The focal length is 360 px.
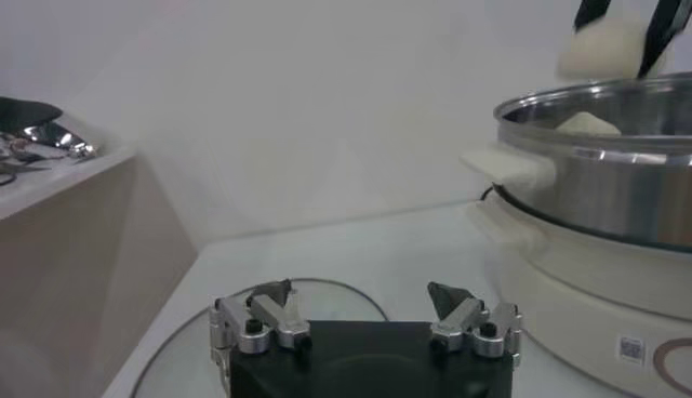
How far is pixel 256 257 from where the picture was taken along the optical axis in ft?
2.04

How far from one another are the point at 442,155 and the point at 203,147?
17.07 inches

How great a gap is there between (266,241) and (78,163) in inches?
12.63

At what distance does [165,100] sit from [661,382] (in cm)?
72.0

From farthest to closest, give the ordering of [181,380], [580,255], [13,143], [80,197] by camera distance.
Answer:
[80,197], [13,143], [181,380], [580,255]

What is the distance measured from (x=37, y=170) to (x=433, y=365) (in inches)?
24.94

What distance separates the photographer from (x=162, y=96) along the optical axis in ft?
1.99

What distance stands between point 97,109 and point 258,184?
303 mm

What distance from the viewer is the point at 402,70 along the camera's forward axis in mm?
590

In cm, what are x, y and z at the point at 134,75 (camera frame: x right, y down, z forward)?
(-35.9, -21.1, 59.4)

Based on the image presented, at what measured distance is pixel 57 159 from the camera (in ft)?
1.82

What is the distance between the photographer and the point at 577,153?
0.25 metres

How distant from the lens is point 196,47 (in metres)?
0.58

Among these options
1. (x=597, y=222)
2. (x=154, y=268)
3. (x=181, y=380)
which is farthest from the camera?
(x=154, y=268)

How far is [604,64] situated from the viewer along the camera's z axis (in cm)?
28.1

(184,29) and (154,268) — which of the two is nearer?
(184,29)

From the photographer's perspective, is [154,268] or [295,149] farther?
[154,268]

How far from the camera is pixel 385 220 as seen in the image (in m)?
0.67

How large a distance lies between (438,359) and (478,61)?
0.56m

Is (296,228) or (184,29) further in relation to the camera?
(296,228)

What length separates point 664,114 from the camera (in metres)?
0.39

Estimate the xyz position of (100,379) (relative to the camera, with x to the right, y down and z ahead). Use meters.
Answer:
(-0.599, 0.431, 0.850)

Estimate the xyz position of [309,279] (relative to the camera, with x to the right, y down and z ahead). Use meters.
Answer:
(-0.057, 0.118, 0.534)
